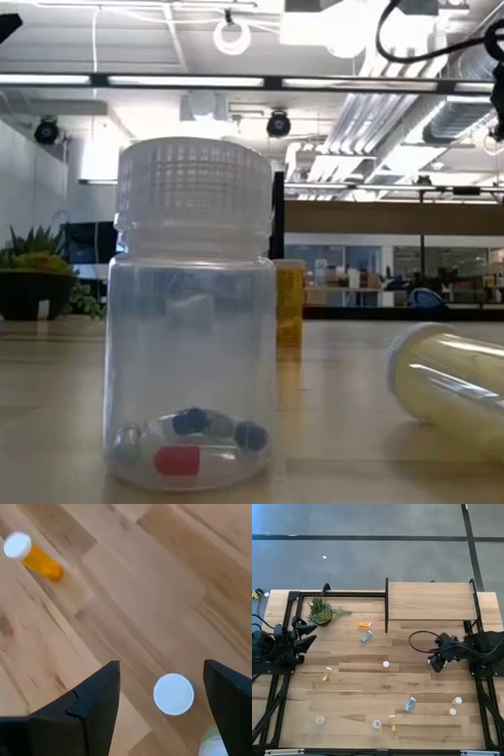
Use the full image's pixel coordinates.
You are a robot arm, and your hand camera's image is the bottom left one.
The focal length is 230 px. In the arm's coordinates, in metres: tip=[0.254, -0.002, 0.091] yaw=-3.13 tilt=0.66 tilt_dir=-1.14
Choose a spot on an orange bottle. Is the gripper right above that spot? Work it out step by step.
Orange bottle: at (32, 557)
Spot straight below the gripper: (189, 676)
Gap right in the image ≈ -0.143 m
Gap up in the image ≈ 0.116 m
Image right, in the arm's axes = (cos(yaw), sin(yaw)) = (cos(-3.13), sin(-3.13)) = (-1.000, -0.012)
Image up, in the arm's axes = (-sin(yaw), cos(yaw)) = (0.012, -1.000)
Move = gap right × image right + gap up × image up = -0.143 × (-1.000, -0.012) + 0.116 × (0.012, -1.000) = (0.144, -0.114) m
New position = tip + move = (0.254, -0.002) + (0.144, -0.114) = (0.398, -0.116) m
Distance to move = √(0.144² + (-0.114)²) = 0.184 m
Lined up (within 0.02 m)? 0.184 ≥ 0.02, so no
